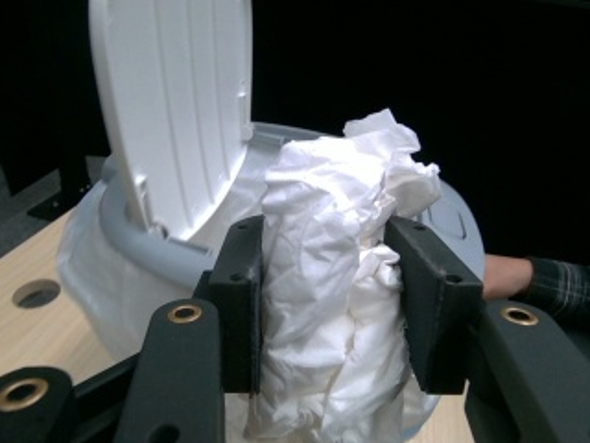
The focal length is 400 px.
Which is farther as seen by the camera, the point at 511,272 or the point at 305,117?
the point at 305,117

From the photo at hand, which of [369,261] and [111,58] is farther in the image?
[111,58]

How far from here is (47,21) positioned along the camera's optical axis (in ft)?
4.212

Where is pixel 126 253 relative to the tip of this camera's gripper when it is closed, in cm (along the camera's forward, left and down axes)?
(6.7, 8.5, 0.7)

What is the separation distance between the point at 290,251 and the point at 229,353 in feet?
0.077

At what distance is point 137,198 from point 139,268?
3.1 cm

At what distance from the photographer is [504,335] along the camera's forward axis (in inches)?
2.51

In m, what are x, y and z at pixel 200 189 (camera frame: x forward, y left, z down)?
(0.242, 0.058, -0.020)

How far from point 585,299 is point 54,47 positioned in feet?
5.271

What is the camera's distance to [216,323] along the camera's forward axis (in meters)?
0.066

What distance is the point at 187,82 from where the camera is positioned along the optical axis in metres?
0.211

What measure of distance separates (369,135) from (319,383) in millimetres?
78

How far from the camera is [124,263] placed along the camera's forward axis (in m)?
0.181

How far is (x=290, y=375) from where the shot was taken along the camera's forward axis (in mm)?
81

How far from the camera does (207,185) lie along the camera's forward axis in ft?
0.835

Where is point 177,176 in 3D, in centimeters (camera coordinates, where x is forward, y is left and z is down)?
(21.4, 6.3, -2.4)

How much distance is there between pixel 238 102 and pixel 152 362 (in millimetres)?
258

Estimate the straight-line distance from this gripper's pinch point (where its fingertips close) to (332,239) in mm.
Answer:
31

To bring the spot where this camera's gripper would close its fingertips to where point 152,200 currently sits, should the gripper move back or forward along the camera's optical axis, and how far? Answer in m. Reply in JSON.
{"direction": "forward", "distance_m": 0.073}

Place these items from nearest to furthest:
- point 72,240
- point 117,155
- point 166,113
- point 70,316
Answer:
point 117,155, point 166,113, point 72,240, point 70,316

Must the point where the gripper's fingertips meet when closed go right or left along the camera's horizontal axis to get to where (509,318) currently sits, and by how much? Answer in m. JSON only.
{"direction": "right", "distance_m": 0.028}

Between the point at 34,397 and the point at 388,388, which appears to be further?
the point at 388,388

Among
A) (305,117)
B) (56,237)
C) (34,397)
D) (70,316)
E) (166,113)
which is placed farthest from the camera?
(305,117)

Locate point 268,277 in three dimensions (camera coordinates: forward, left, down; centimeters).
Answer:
(8.7, 0.6, 1.2)

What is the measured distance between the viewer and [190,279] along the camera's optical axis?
0.552 feet

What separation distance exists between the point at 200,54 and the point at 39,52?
1478 millimetres

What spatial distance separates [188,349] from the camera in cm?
6.0
